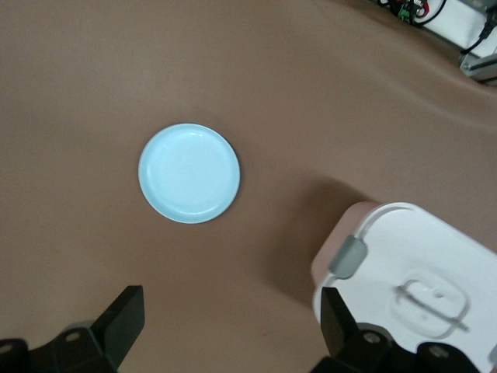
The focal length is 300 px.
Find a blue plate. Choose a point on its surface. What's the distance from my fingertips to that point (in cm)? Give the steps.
Where the fingertips would meet: pixel (232, 303), depth ≈ 16.4 cm
Blue plate: pixel (189, 167), depth ≈ 56.7 cm
Ahead = object depth - fingertip depth = 56.7 - 16.4 = 40.3 cm
Right of the fingertips ≈ -10.6 cm
Down from the fingertips ≈ -10.4 cm
Straight-line distance = √(ahead² + right² + down²) = √(40.3² + (-10.6)² + (-10.4)²) = 42.9 cm
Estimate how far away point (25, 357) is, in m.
0.098
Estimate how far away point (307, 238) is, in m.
0.606
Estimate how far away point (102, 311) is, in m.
0.616
